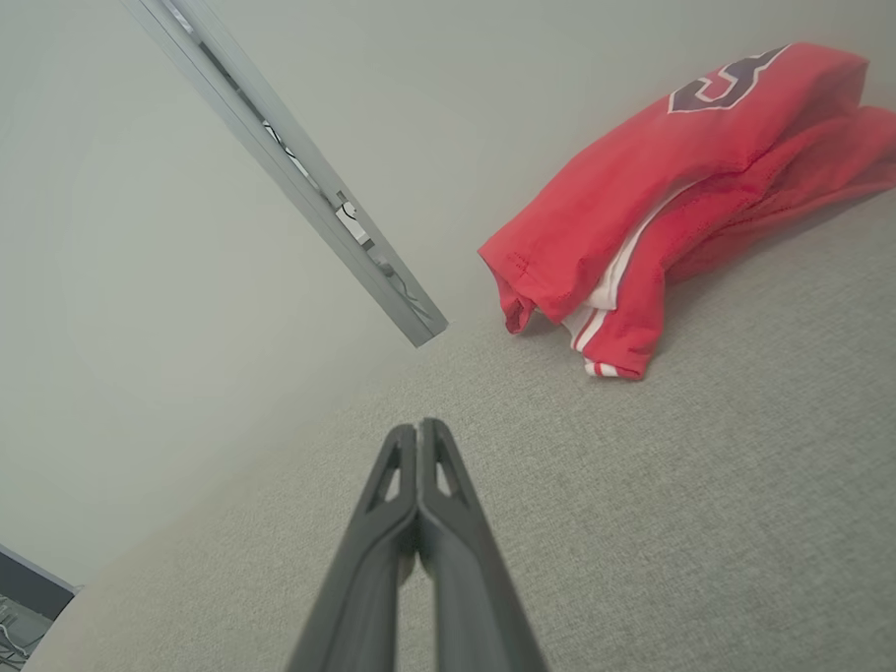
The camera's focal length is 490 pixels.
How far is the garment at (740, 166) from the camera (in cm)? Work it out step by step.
Actual size ~ 19.4 cm
Edges: (545, 313), (864, 73)
Size in the image = sqrt((864 - 545)**2 + (313 - 73)**2) = 399 px
Distance from the camera = focal length * actual size / size in the image = 490 * 19.4 / 399 = 23.8 cm
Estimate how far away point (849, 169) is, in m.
0.239
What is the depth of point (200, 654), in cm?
32.0
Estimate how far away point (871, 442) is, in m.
0.162
